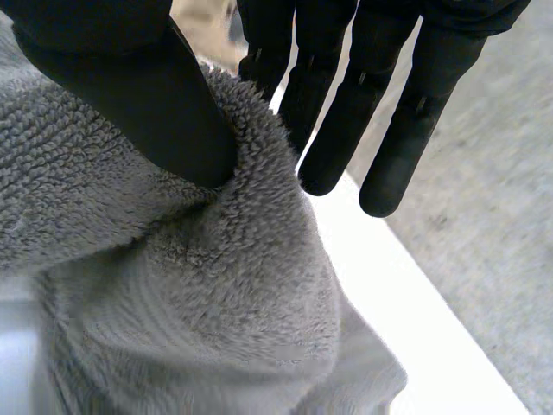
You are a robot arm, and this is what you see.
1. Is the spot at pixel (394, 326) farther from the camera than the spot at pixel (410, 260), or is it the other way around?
spot at pixel (410, 260)
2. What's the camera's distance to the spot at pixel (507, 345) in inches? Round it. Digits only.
19
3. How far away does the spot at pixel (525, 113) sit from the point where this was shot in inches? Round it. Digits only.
18
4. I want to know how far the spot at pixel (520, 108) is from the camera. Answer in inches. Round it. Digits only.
18
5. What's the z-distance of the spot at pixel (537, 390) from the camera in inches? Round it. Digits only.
18
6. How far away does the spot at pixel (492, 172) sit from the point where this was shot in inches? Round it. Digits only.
19
